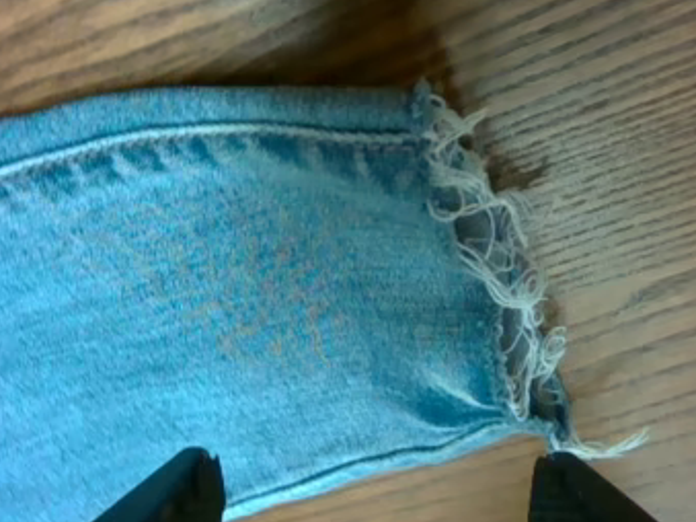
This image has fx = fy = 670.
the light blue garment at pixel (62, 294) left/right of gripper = Left.
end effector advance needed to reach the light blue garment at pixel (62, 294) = 8 cm.
